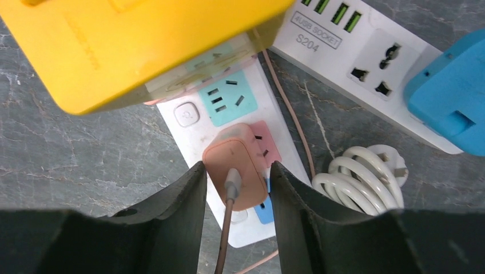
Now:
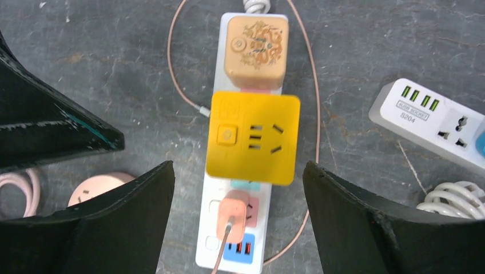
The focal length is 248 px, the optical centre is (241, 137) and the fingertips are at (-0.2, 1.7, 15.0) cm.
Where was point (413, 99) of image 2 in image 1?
[321, 9]
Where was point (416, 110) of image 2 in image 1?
[322, 30]
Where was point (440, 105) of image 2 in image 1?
[361, 22]
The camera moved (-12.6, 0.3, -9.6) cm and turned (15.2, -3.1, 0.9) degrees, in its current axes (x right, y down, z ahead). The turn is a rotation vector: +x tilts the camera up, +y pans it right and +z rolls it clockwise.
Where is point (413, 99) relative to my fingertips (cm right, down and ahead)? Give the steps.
Same point in image 1: (321, 9)
Lens distortion: small
Without the rotation = (321, 9) rotated by (-15.2, 3.1, -0.9) degrees = (327, 81)
Disparity in x = 327 - 413 = -86 px
Pixels from centre = 327 - 241 = 86 px
Depth = (focal length · move right - pixels from centre · move ahead) / disparity = (248 · (-12.6) - 86 · (-9.6)) / (-86) = (-3124.8 - (-825.6)) / (-86) = -2299.2 / (-86) = 26.7 cm
Right of the camera ≈ 18.8 cm
Down from the camera ≈ -4.2 cm
Offset = (right, down, depth) - fingertips = (18.8, -4.2, 26.7) - (-0.2, 1.7, 15.0) = (19.0, -5.9, 11.7) cm
Is that point where the fingertips would close? no
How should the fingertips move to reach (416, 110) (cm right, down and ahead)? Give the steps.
Same point in image 1: (322, 30)
Lens distortion: small
Without the rotation = (322, 30) rotated by (-15.2, 3.1, -0.9) degrees = (329, 99)
Disparity in x = 329 - 416 = -87 px
Pixels from centre = 329 - 241 = 88 px
Depth = (focal length · move right - pixels from centre · move ahead) / disparity = (248 · (-12.6) - 88 · (-9.6)) / (-87) = (-3124.8 - (-844.8)) / (-87) = -2280 / (-87) = 26.2 cm
Right of the camera ≈ 18.7 cm
Down from the camera ≈ -2.9 cm
Offset = (right, down, depth) - fingertips = (18.7, -2.9, 26.2) - (-0.2, 1.7, 15.0) = (18.9, -4.6, 11.2) cm
Is that point where the fingertips would close? no
